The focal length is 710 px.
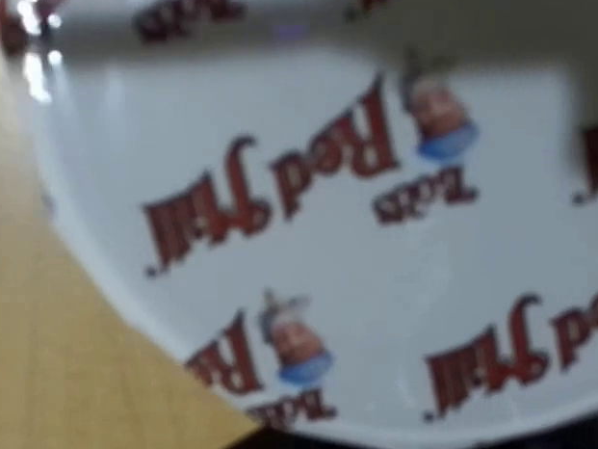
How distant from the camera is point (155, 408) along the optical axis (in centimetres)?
19.0

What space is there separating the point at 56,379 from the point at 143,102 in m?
0.143

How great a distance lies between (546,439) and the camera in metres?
0.087

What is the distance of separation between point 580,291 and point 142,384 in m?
0.145

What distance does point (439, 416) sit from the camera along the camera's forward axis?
7.2 cm

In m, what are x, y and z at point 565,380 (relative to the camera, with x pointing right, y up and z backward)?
(0.027, -0.016, -0.068)

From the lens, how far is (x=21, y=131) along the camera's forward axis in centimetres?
18.0

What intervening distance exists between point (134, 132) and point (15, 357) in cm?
14.3

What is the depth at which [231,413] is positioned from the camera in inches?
7.35

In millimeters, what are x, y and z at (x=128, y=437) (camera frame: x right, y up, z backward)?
(-43, -56, -194)

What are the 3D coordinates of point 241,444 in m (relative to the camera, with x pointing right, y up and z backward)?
(-0.008, -0.030, -0.099)

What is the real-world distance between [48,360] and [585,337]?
157 mm

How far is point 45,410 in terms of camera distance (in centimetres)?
19.7

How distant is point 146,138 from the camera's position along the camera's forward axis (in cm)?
7.0

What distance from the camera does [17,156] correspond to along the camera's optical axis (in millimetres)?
181

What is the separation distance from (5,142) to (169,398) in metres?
0.073

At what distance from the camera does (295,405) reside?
0.075m
